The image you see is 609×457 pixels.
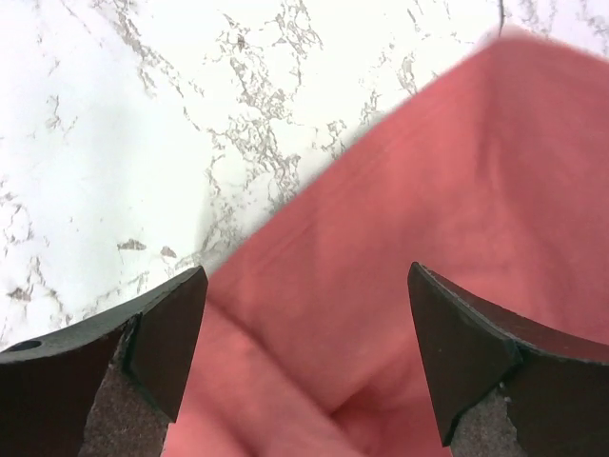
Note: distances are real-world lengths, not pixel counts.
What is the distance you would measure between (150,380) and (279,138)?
0.549ft

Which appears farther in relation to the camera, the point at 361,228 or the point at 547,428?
the point at 361,228

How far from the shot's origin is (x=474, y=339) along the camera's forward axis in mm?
90

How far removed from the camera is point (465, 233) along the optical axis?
0.26m

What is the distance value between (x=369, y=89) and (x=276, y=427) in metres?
0.21

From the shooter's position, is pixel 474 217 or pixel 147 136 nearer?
pixel 147 136

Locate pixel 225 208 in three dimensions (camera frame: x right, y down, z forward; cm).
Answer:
(-5.0, -1.3, 22.4)

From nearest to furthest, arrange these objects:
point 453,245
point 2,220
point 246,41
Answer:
point 2,220 < point 246,41 < point 453,245

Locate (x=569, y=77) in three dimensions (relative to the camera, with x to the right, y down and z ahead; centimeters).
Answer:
(19.0, -11.1, 27.0)

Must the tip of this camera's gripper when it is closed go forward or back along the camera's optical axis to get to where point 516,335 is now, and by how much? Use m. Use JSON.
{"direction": "back", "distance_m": 0.070}

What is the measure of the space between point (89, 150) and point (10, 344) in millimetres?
113

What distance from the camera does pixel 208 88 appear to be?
225 mm

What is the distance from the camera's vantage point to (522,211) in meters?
0.26

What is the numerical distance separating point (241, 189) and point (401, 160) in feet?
0.35

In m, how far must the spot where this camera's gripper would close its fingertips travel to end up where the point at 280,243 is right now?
0.08

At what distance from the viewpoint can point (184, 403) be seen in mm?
192

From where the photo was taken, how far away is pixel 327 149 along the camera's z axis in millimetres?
238

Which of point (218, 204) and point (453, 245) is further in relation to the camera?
point (453, 245)

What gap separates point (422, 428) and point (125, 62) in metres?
0.28

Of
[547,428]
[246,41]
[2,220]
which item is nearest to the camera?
[547,428]

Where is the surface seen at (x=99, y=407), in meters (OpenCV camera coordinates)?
(-0.042, 0.035, 0.074)

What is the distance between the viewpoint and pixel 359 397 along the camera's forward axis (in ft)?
0.75

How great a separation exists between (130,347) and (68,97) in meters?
0.19

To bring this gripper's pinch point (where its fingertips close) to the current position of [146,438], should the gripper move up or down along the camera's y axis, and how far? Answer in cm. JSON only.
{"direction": "down", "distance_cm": 3.4}

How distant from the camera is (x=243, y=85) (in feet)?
0.75

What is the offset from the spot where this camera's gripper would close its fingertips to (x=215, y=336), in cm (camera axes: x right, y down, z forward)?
(-5.0, 4.0, 5.5)

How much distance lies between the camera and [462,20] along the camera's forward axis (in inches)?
10.30
